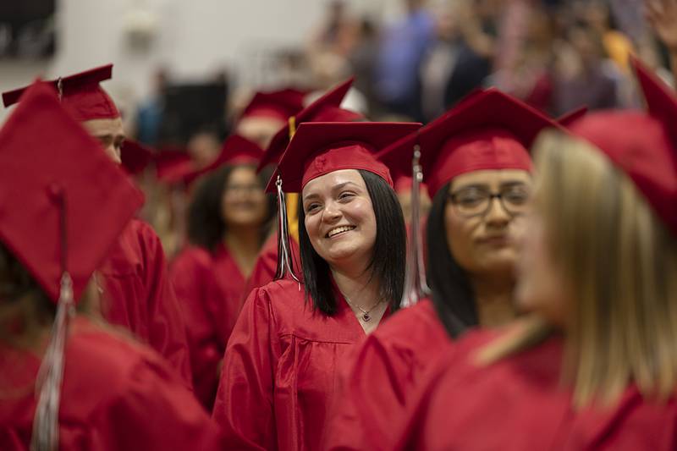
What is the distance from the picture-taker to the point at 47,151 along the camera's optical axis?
477 cm

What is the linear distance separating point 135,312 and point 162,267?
364 millimetres

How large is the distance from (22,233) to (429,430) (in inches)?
40.5

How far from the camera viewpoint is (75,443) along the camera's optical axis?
4.54 m

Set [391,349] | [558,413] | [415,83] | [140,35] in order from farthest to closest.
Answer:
[140,35] > [415,83] > [391,349] > [558,413]

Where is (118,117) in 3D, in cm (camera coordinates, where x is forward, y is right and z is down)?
(808, -87, -43)

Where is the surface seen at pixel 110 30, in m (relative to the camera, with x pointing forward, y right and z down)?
(27.00, -3.00, -2.57)

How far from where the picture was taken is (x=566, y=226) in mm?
4062

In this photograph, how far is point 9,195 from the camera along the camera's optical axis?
467 centimetres

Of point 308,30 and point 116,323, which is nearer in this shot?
point 116,323

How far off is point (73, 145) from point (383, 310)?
2.48 m

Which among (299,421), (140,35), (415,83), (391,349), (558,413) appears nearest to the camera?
(558,413)

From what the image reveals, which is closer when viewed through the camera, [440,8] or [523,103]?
[523,103]

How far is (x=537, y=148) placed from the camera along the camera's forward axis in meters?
4.72

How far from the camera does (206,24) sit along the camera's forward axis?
2908 centimetres

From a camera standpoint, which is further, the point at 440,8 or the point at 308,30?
the point at 308,30

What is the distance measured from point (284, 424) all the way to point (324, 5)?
78.2 feet

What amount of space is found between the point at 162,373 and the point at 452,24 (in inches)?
633

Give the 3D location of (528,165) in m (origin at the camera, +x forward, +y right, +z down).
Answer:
(5.81, 0.54, -0.17)

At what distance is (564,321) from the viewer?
4.19 metres

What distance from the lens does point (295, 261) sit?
26.0 ft

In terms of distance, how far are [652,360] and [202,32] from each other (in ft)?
82.7

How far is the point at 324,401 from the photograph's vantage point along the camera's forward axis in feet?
22.0
